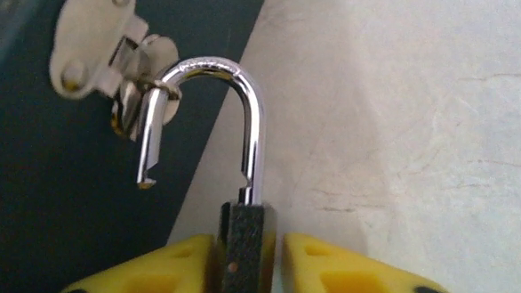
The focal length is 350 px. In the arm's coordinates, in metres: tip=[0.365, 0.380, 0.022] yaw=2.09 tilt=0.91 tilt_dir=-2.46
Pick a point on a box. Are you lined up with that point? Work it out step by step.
Box: at (43, 199)
Going straight down, the gripper lands at: (248, 252)
Error right in the picture ≈ -0.022 m
Error up in the picture ≈ 0.004 m
Picture right, in the arm's axes = (cos(yaw), sin(yaw)) = (cos(2.09), sin(2.09)) = (-0.496, 0.868)
Picture up, in the arm's axes = (-sin(yaw), cos(yaw)) = (-0.868, -0.496)
Move = error right × picture right + error up × picture up = -0.022 × (-0.496, 0.868) + 0.004 × (-0.868, -0.496) = (0.007, -0.021) m
Target = tip + move = (0.365, 0.380) + (0.007, -0.021) = (0.372, 0.359) m
Length of the move = √(0.007² + (-0.021)²) = 0.022 m
Lined up (within 0.02 m)? 0.022 ≥ 0.02, so no
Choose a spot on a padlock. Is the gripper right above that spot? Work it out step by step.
Padlock: at (248, 228)
Going straight down, the gripper lands at: (248, 252)
Error right in the picture ≈ 0.005 m
Error up in the picture ≈ 0.003 m
Picture right, in the arm's axes = (cos(yaw), sin(yaw)) = (cos(2.09), sin(2.09)) = (-0.496, 0.868)
Picture up, in the arm's axes = (-sin(yaw), cos(yaw)) = (-0.868, -0.496)
Move = error right × picture right + error up × picture up = 0.005 × (-0.496, 0.868) + 0.003 × (-0.868, -0.496) = (-0.005, 0.003) m
Target = tip + move = (0.365, 0.380) + (-0.005, 0.003) = (0.360, 0.383) m
Length of the move = √((-0.005)² + 0.003²) = 0.006 m
Lined up (within 0.02 m)? 0.006 < 0.02, so yes
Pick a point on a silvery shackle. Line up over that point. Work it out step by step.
Silvery shackle: at (252, 115)
Going straight down, the gripper lands at: (248, 252)
Error right in the picture ≈ 0.006 m
Error up in the picture ≈ 0.027 m
Picture right, in the arm's axes = (cos(yaw), sin(yaw)) = (cos(2.09), sin(2.09)) = (-0.496, 0.868)
Picture up, in the arm's axes = (-sin(yaw), cos(yaw)) = (-0.868, -0.496)
Move = error right × picture right + error up × picture up = 0.006 × (-0.496, 0.868) + 0.027 × (-0.868, -0.496) = (-0.026, -0.008) m
Target = tip + move = (0.365, 0.380) + (-0.026, -0.008) = (0.339, 0.372) m
Length of the move = √((-0.026)² + (-0.008)²) = 0.027 m
Lined up already (within 0.02 m)? 0.027 ≥ 0.02, so no
